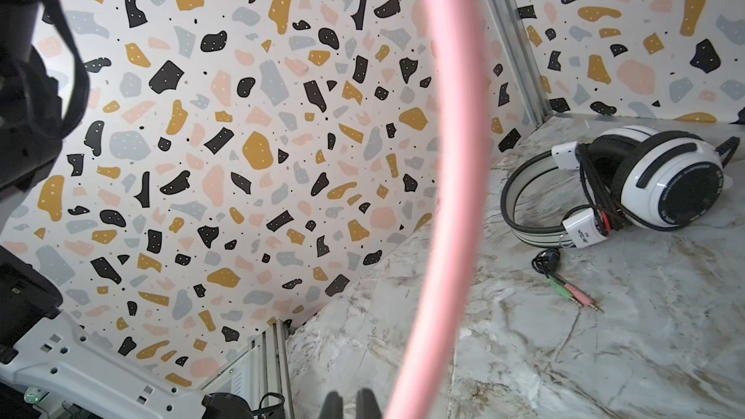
Q: If the goal is to get the white-and-black over-ear headset seen at (650, 174) farther from the photo's vertical midline, should I tap its left or right side?
A: left
Q: Say someone nudges the white-and-black over-ear headset seen at (650, 174) straight away from the middle of the picture. Would it slide left or right?
A: right
